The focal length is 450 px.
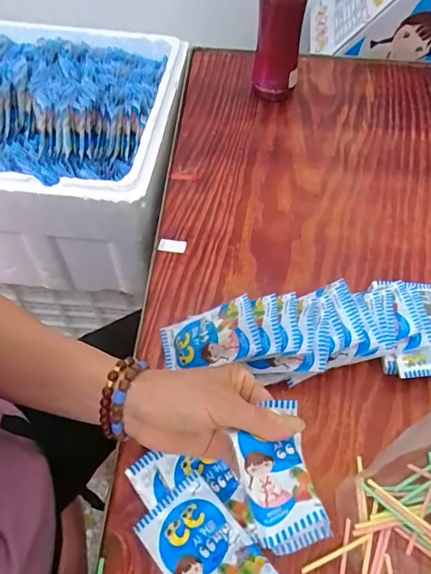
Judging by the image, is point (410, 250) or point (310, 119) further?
point (310, 119)

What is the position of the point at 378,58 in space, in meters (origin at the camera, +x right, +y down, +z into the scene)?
(0.294, -0.414, 0.800)

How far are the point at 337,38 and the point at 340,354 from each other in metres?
0.65

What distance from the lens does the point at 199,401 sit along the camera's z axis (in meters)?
0.32

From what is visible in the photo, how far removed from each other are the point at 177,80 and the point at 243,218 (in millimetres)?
301

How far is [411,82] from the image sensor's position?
724 millimetres

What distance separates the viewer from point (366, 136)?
674 millimetres

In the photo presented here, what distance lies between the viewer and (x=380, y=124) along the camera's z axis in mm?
688

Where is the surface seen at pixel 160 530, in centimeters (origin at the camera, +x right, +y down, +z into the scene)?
(-4.4, 19.7, 37.2)

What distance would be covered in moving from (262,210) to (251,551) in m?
0.40

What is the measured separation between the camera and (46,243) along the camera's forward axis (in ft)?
2.14

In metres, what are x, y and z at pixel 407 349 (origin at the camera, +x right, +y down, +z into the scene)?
(0.189, 0.062, 0.441)

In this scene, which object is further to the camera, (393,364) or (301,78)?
(301,78)

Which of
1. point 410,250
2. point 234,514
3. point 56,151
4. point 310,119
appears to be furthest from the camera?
point 56,151

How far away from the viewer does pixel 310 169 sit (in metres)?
0.64

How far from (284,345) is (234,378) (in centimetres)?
9.8

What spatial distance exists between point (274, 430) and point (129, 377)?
110 mm

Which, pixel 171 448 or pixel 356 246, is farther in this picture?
pixel 356 246

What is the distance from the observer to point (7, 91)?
76.3 centimetres

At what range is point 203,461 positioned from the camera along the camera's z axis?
398 mm

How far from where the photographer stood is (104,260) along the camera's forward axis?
26.44 inches

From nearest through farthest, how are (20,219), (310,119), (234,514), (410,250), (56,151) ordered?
(234,514) → (410,250) → (20,219) → (310,119) → (56,151)

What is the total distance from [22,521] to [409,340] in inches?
15.08
